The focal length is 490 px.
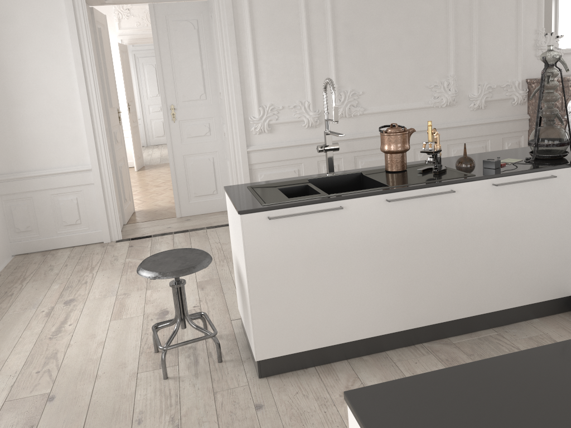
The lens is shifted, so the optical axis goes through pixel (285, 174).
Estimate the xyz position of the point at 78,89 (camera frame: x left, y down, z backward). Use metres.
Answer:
(2.01, -0.83, -4.79)

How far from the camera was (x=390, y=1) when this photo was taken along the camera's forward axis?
5.36 meters

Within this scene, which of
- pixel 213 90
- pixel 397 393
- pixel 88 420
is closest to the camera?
pixel 397 393

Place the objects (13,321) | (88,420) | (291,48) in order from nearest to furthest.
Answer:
(88,420) < (13,321) < (291,48)

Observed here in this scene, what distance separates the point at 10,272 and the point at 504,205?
13.5 feet

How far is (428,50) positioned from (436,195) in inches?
136

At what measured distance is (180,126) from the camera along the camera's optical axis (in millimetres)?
5620

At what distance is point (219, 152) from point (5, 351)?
3.21 metres

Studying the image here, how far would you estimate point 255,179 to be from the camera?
534cm

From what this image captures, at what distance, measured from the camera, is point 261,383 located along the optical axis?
2459 millimetres

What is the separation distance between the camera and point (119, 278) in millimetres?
4037

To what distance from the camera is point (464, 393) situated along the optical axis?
0.90 m

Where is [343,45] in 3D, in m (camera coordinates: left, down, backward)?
(-0.63, -1.39, -5.32)

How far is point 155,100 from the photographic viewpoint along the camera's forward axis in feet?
44.8

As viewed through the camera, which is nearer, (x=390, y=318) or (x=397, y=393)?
(x=397, y=393)

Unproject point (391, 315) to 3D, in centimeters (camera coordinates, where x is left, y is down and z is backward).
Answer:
(-56, 75, -261)

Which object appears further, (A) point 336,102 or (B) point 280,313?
(A) point 336,102

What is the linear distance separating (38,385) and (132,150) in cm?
716

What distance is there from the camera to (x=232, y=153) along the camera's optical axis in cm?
523

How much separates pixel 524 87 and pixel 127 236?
489 centimetres

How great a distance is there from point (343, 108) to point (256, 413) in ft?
12.1

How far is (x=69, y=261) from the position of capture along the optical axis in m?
4.58

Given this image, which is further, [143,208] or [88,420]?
[143,208]
